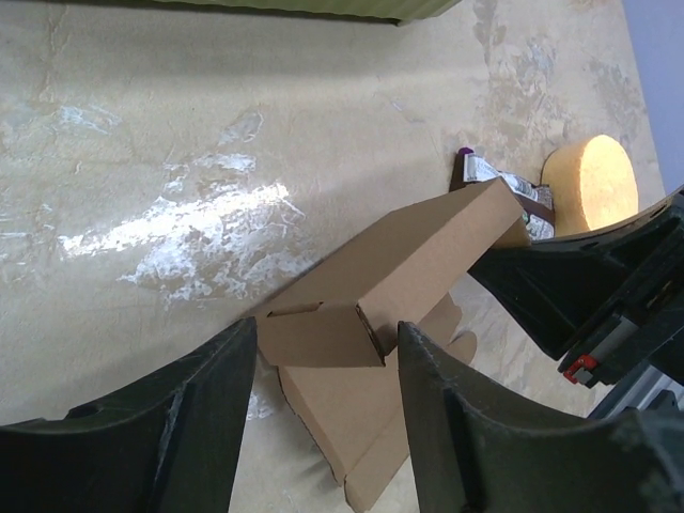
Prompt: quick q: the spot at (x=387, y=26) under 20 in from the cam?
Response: Yes.

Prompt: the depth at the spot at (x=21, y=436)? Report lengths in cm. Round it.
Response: It's 4 cm away.

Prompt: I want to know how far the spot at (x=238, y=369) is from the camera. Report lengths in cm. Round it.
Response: Maybe 12 cm.

